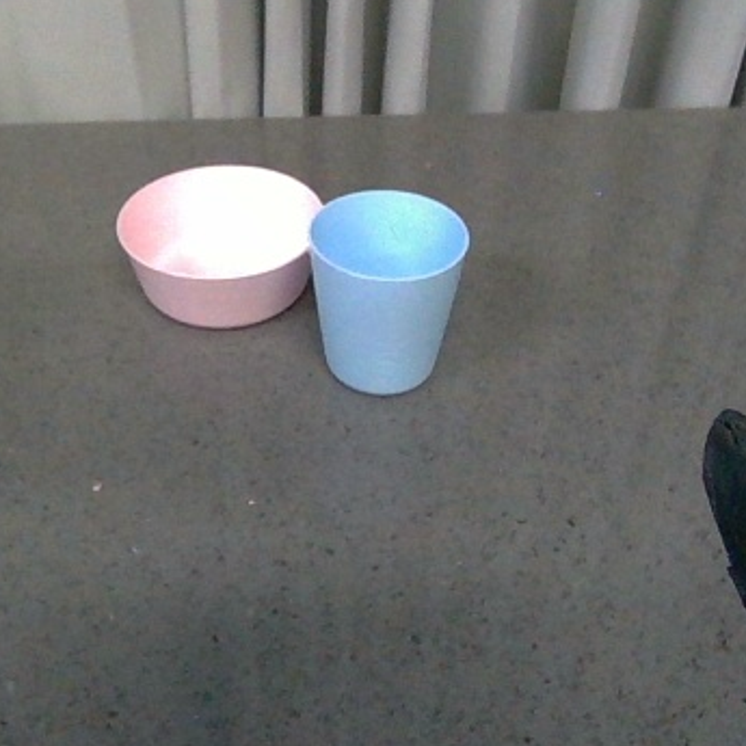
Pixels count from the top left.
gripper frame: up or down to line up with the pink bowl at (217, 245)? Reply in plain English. In the gripper's frame, pointing straight at the pink bowl at (217, 245) requires the gripper to move down.
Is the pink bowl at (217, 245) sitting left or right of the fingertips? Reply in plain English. Aligning the TCP with the pink bowl at (217, 245) requires a shift to the left.
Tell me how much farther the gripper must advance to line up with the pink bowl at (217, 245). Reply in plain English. The forward offset of the pink bowl at (217, 245) from the gripper's fingertips along the gripper's pointing direction is 0.398 m.
